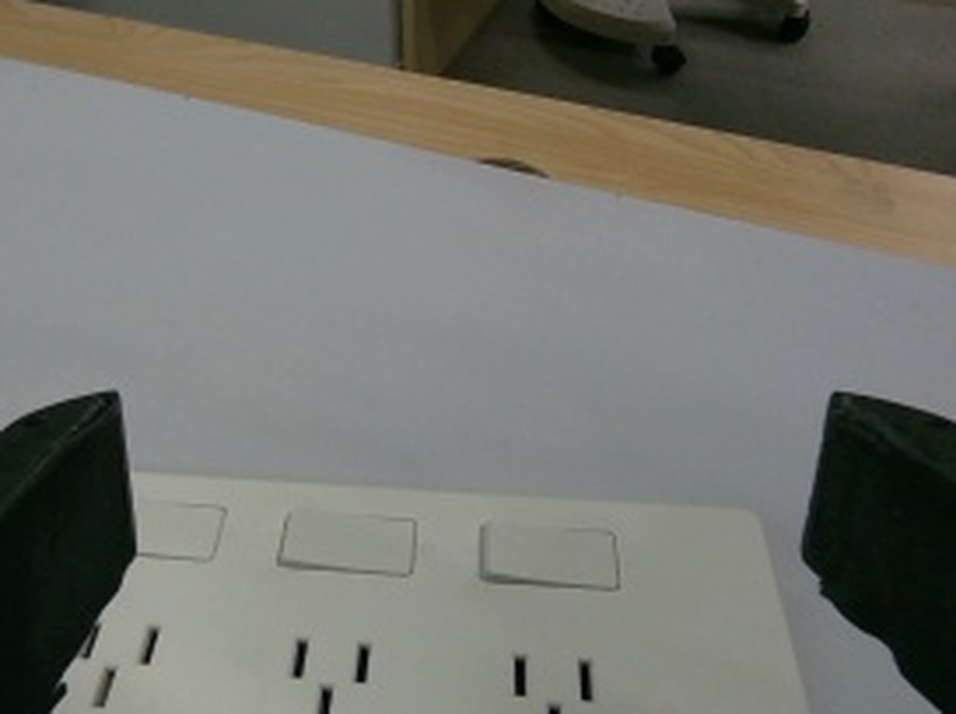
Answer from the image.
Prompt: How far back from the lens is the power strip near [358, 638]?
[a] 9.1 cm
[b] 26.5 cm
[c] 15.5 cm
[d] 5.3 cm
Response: c

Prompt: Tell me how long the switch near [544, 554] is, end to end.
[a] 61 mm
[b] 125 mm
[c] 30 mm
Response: c

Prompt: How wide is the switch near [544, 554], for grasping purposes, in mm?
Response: 13 mm

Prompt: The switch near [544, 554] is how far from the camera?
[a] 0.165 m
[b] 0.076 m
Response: a

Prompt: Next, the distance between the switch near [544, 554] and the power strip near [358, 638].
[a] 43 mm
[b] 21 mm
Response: a

